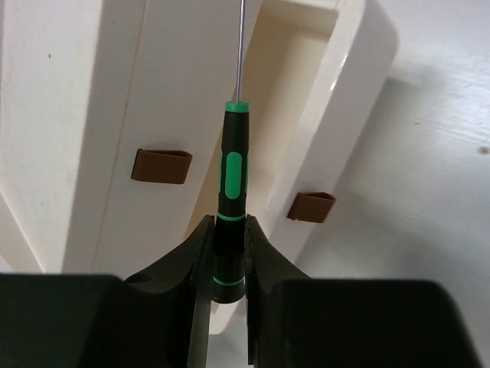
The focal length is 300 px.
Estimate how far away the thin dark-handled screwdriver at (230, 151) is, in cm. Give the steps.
Real size ≈ 1.1 cm
Endpoints: (221, 151), (248, 152)
Size in pixels = √((248 − 221)² + (152 − 151)²) = 27 px
Distance = focal length × real size / size in pixels = 300 × 1.1 / 27 = 12.2 cm
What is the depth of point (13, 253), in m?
0.250
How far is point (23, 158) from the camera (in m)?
0.234
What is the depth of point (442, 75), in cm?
25.5
